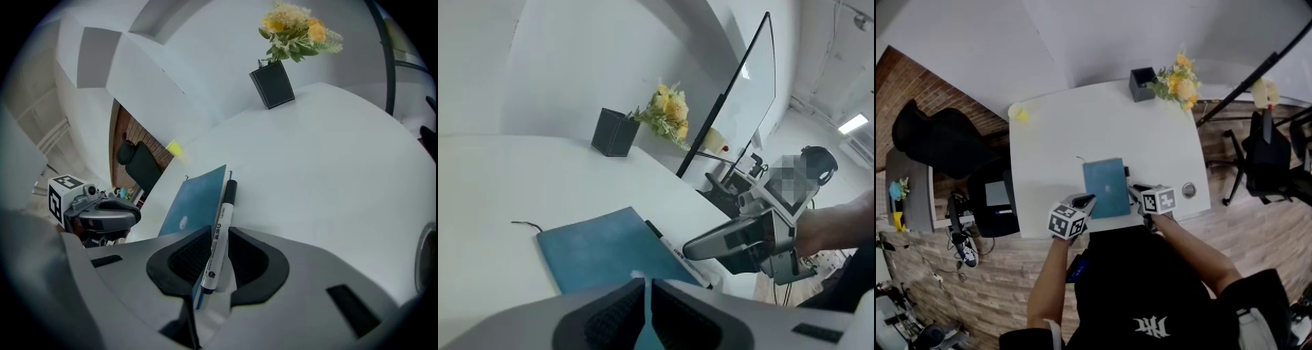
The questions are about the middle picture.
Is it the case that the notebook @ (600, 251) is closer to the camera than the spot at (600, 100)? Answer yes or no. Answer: Yes.
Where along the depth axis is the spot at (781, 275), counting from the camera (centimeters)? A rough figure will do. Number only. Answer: 15
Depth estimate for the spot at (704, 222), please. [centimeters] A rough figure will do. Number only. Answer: 37
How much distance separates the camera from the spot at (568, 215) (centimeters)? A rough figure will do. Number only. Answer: 21
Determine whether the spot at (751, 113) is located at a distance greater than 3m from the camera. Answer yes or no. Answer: No.
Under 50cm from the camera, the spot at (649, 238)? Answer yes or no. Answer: Yes.
